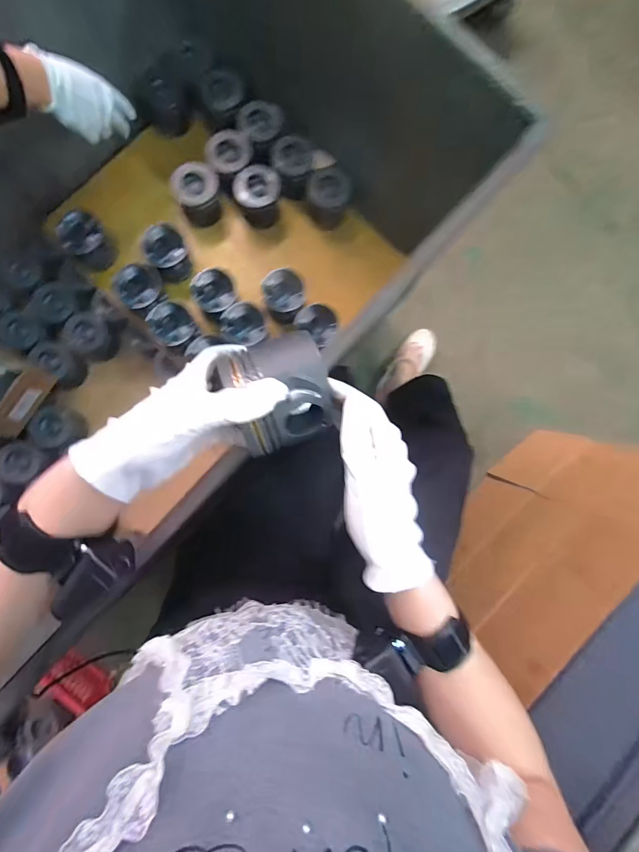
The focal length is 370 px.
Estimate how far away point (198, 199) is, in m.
0.737
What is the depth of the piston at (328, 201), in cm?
78.5
